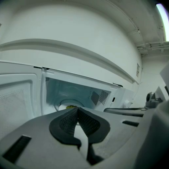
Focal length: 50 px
[request] Which of the spot at (80, 108) and the spot at (71, 76) is the camera farther from?
[reply] The spot at (71, 76).
[request] Which of the spot at (69, 76) and the spot at (97, 106) is the camera farther from?
[reply] The spot at (97, 106).
[request] Which of the spot at (44, 73) and the spot at (112, 100) is the camera farther from?
[reply] The spot at (112, 100).
[request] So how far away from us is the spot at (34, 96) in this picture?
[reply] 114 millimeters.
[request] Give the 3D distance separating the spot at (97, 106) and the spot at (44, 73).
[reply] 320 millimeters.
